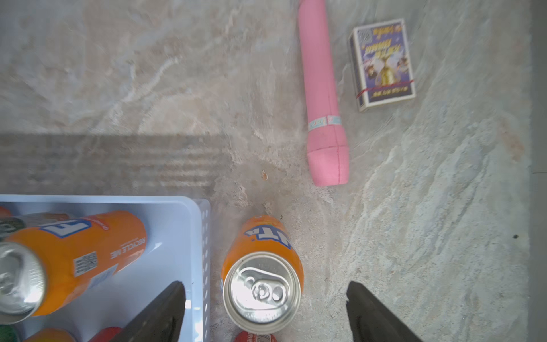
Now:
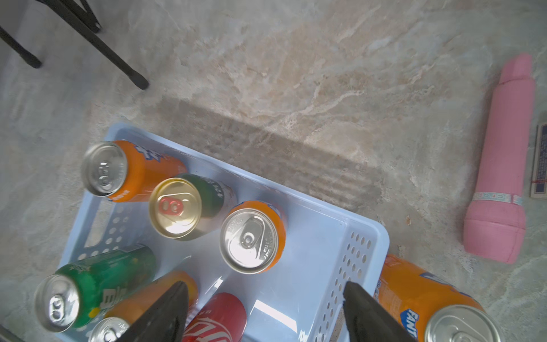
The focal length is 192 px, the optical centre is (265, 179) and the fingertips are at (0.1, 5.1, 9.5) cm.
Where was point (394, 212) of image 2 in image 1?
[249, 172]
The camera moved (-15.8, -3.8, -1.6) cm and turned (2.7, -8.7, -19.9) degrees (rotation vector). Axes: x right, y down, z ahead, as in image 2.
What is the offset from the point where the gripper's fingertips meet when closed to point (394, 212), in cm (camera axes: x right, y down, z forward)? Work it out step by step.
In image 1: (249, 172)
Lens distortion: small
With the camera's turn undone = (249, 172) rotated by (-2.7, 8.7, 19.9) degrees = (279, 181)
Disparity in x = 279 - 394 = -115 px
Pixels from centre = 279 - 265 = 14 px
Depth = (focal length · move right - pixels from centre · move ahead) / disparity = (192 · (-15.8) - 14 · (-1.6)) / (-115) = (-3033.6 - (-22.4)) / (-115) = -3011.2 / (-115) = 26.2 cm
Right of the camera ≈ 17.6 cm
Down from the camera ≈ 4.1 cm
From the fingertips = (right, down, depth) - fingertips = (17.6, 4.1, 26.2) - (0.1, 5.1, 9.5) = (17.5, -1.0, 16.7) cm
Is that point where the fingertips would close? no
